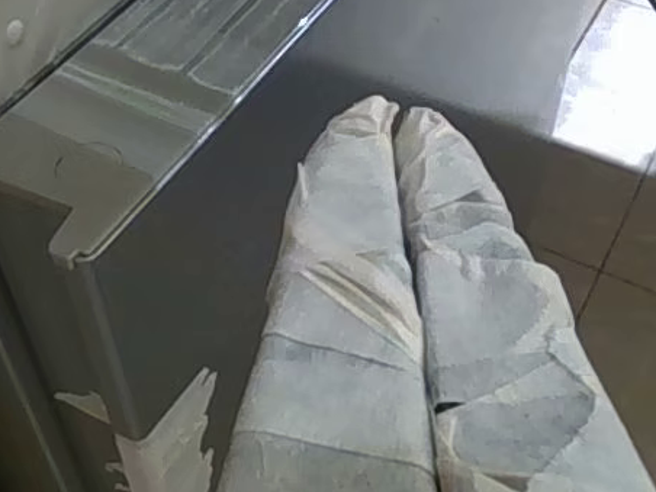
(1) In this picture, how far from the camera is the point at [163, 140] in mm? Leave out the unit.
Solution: 272
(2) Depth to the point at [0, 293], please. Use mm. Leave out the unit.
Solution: 291
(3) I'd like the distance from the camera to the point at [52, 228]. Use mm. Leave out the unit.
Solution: 261
